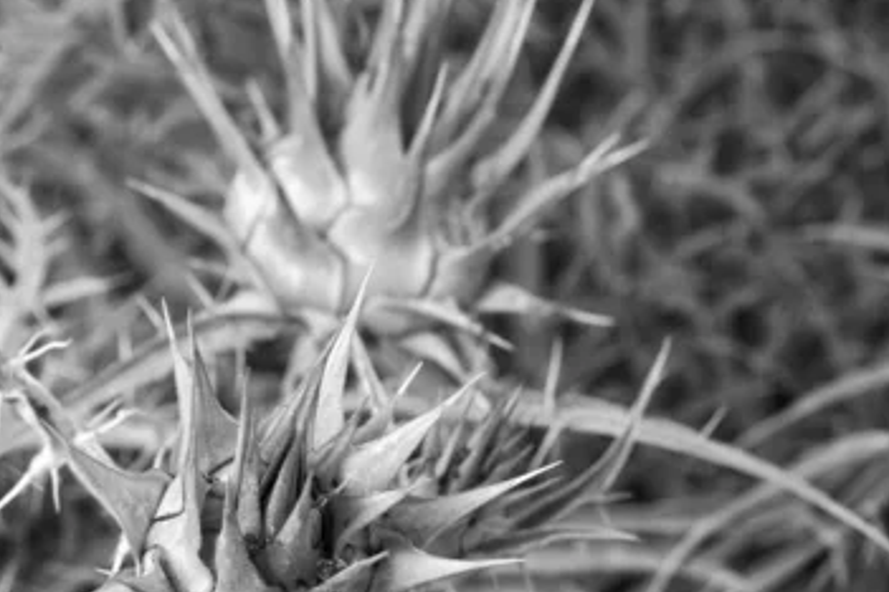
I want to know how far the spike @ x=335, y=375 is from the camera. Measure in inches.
15.4 inches

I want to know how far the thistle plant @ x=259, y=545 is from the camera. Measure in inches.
15.0 inches

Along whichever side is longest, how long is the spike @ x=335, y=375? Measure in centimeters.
2.8 centimeters

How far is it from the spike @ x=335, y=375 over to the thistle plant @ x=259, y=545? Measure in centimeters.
2.7 centimeters

